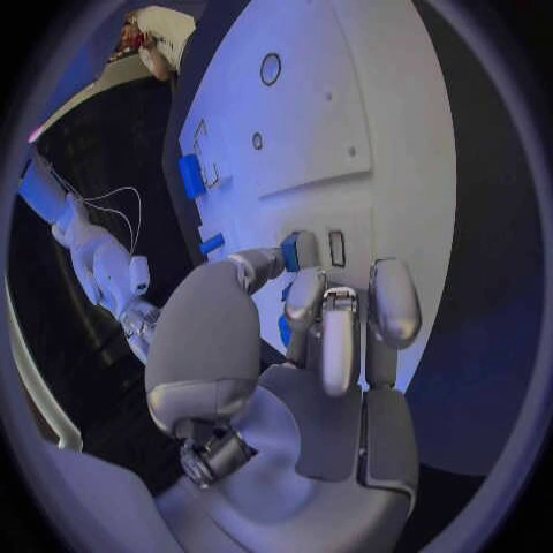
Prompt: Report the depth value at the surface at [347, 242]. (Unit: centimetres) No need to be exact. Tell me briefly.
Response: 10 centimeters.

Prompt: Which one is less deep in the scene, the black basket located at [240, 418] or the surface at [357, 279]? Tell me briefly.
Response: I can't see the black basket here.

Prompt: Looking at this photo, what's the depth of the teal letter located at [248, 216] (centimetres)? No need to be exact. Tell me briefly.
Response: I can't find the teal letter in this picture.

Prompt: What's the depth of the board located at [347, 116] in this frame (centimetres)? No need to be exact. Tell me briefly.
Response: Maybe 7 centimeters.

